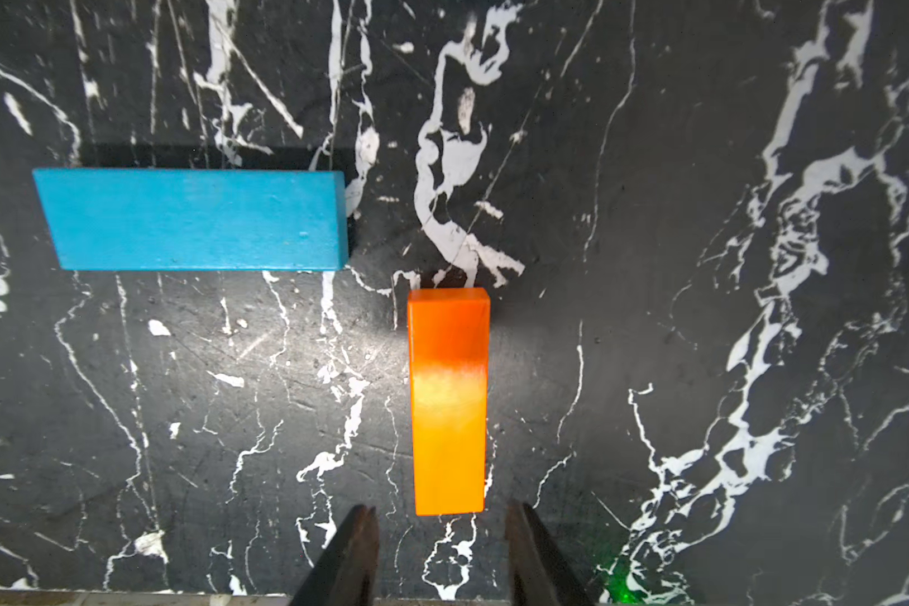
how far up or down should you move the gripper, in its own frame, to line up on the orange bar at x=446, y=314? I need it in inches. Up by 1.2 in
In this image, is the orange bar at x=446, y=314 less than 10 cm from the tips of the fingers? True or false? True
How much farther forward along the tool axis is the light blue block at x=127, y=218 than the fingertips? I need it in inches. 2.0 in
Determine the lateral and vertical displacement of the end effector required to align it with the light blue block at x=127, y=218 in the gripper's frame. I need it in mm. Left by 99 mm and up by 59 mm
